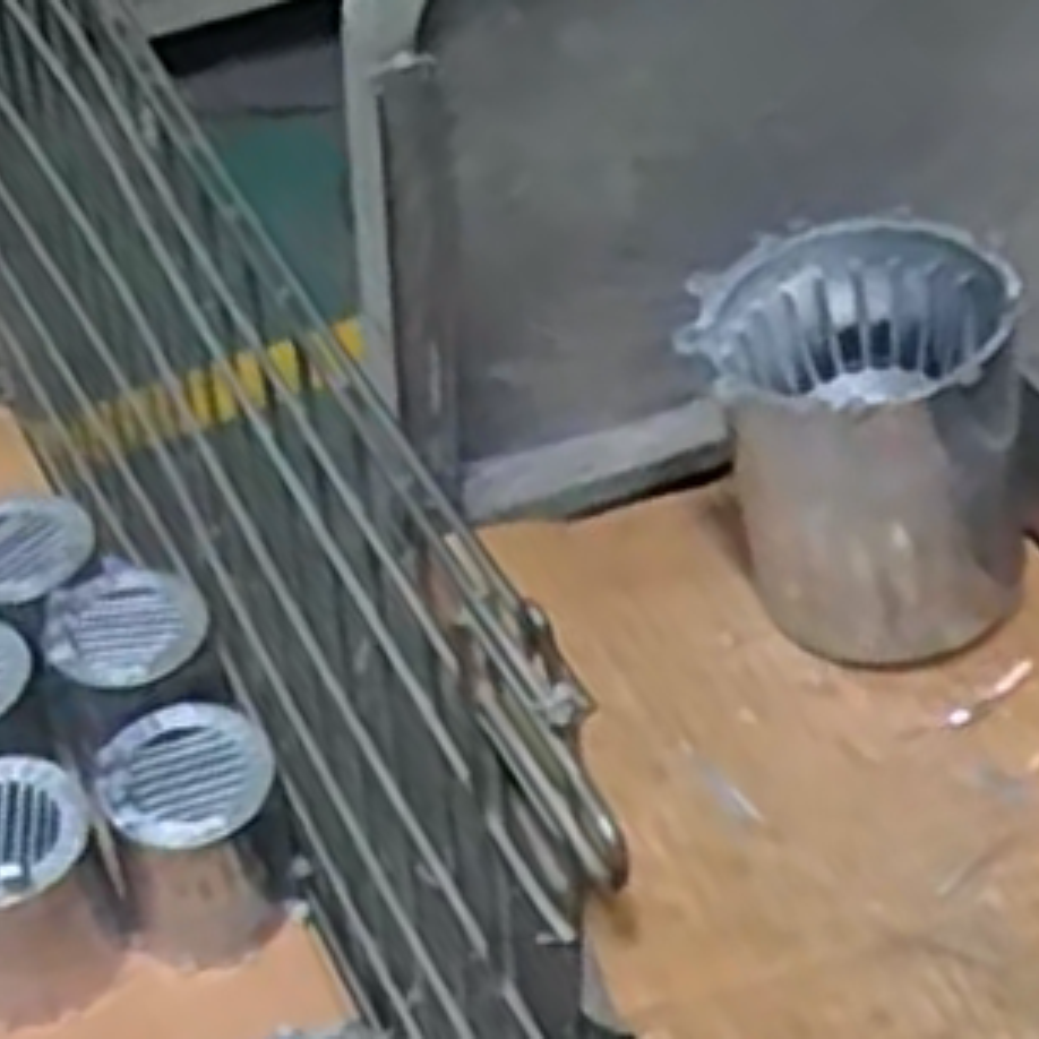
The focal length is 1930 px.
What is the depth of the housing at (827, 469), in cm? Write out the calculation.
Endpoints: (850, 217), (850, 665)
True span ≈ 14.4 cm
Span in pixels = 665 − 217 = 448 px
Depth = focal length × true span / span in pixels = 1930 × 14.4 / 448 = 62.0 cm
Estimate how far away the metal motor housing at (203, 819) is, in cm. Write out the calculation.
Endpoints: (192, 702), (192, 965)
True span ≈ 13.8 cm
Span in pixels = 965 − 702 = 263 px
Depth = focal length × true span / span in pixels = 1930 × 13.8 / 263 = 101.3 cm
